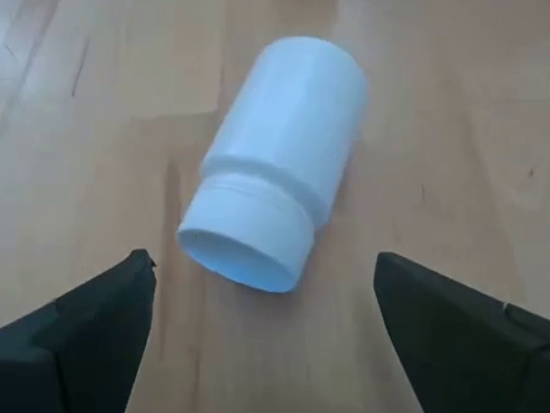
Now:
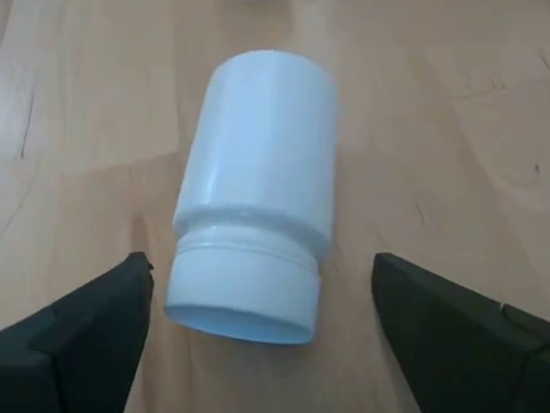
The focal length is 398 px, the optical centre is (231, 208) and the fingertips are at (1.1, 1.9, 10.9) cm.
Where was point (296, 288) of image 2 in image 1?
[290, 236]
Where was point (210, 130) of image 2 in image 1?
[246, 97]
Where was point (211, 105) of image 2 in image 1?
[251, 78]
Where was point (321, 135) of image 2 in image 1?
[343, 117]
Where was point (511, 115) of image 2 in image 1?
[518, 126]
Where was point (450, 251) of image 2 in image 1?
[440, 240]
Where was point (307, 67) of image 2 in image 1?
[344, 59]
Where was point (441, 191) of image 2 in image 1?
[442, 187]
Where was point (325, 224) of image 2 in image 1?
[328, 192]
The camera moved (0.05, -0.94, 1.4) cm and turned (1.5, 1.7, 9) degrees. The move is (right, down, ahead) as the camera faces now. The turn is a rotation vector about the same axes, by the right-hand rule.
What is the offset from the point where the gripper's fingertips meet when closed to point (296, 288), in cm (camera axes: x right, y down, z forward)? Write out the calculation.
Match in image 1: (290, 236)
Lens distortion: small
With the camera's turn undone = (290, 236) rotated by (-1.5, -1.7, -9) degrees = (283, 238)
Parallax in y = 238 - 288 = -50 px
Pixels from centre = 238 - 208 = 30 px
Depth = (focal length * move down - pixels from centre * move ahead) / parallax = (398 * (-0.94) - 30 * 1.4) / (-50) = (-374.12 - 42) / (-50) = -416.12 / (-50) = 8.3 cm
Right of the camera = (x - centre x) * depth / focal length = (296 - 231) * 8.3 / 398 = 1.4 cm
Down from the camera = (y - centre y) * depth / focal length = (288 - 208) * 8.3 / 398 = 1.7 cm
From the fingertips = (right, down, depth) - fingertips = (1.4, 1.7, 8.3) - (1.1, 1.9, 10.9) = (0.3, -0.2, -2.6) cm
Would the fingertips close on that exact spot? maybe
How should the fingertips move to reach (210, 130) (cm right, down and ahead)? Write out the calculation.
Match in image 1: (246, 97)
Lens distortion: small
With the camera's turn undone = (246, 97) rotated by (-1.5, -1.7, -9) degrees = (218, 108)
Parallax in y = 108 - 130 = -22 px
Pixels from centre = 108 - 208 = -100 px
Depth = (focal length * move down - pixels from centre * move ahead) / parallax = (398 * (-0.94) - (-100) * 1.4) / (-22) = (-374.12 - (-140)) / (-22) = -234.12 / (-22) = 10.6 cm
Right of the camera = (x - centre x) * depth / focal length = (210 - 231) * 10.6 / 398 = -0.6 cm
Down from the camera = (y - centre y) * depth / focal length = (130 - 208) * 10.6 / 398 = -2.1 cm
From the fingertips = (right, down, depth) - fingertips = (-0.6, -2.1, 10.6) - (1.1, 1.9, 10.9) = (-1.7, -4.0, -0.3) cm
Would the fingertips close on that exact spot? no
